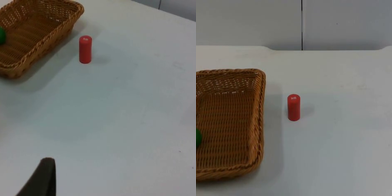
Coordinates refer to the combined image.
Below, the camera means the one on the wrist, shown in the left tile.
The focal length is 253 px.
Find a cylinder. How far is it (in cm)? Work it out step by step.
Position in the image: (85, 49)
Endpoints: (85, 35), (85, 63)
Span in pixels = 63 - 35 = 28 px
Physical span ≈ 6.7 cm
Distance = focal length · physical span / span in pixels = 253 · 6.7 / 28 = 60.5 cm
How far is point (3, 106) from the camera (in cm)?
53.2
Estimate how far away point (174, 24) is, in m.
0.71
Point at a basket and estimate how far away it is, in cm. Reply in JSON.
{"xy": [17, 68], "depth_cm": 52.7}
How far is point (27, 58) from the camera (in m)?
0.54
